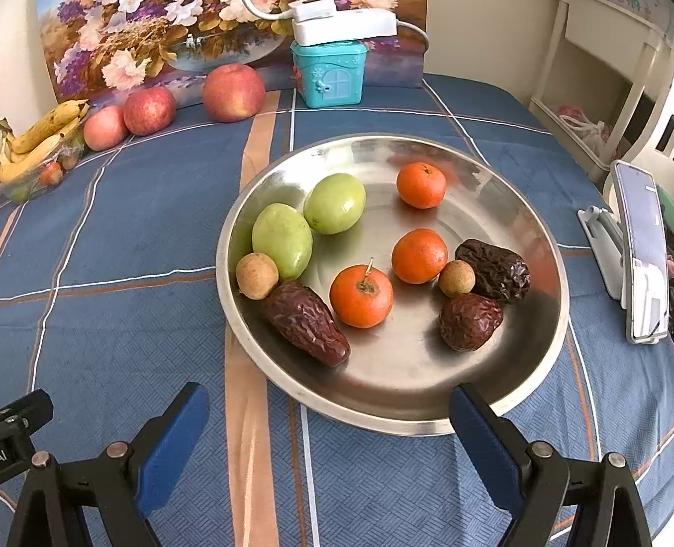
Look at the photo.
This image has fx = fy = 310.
> What's the depth of the steel dish located at column 518, row 382 in this frame? Report lengths in mm. Answer in a sentence.
I'd say 134 millimetres.
> Which is closer to where the photo was taken from, the teal house-shaped box located at column 329, row 76 or the surface at column 123, row 397? Answer in a sentence.
Pretty sure it's the surface at column 123, row 397.
> Taking depth into account, what's the distance between the surface at column 290, row 144 and the teal house-shaped box located at column 329, row 76? Report lengths in mm. Answer in a sentence.
The distance is about 115 millimetres.
> Compute the norm of the vector from the surface at column 123, row 397 to the steel dish located at column 518, row 382. Report lengths in mm. Tell me briefly.
Best guess: 240 millimetres.
